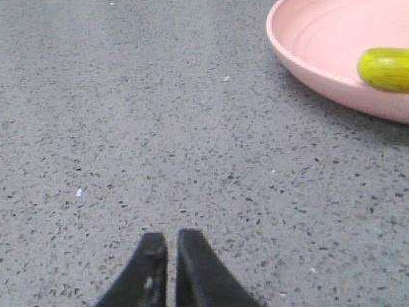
Report the point-to-point distance between pixel (265, 43) and the plate seen at (317, 41). (in millimetres)
Answer: That's roughly 38 mm.
What distance separates the plate seen at (317, 41) from the camera (millimetres)?
Answer: The depth is 310 mm.
Depth reading at pixel (109, 129) (millimetres)?
Answer: 263 mm, roughly.
Is pixel (276, 147) at less than 500 mm from the camera?
Answer: Yes
Tell me how far it is between pixel (87, 276) and pixel (276, 147). (in millimetres)
Answer: The distance is about 106 mm.
How much farther from the viewer is pixel (45, 191) than pixel (87, 276) (millimetres)?
Answer: Looks like 45 mm.
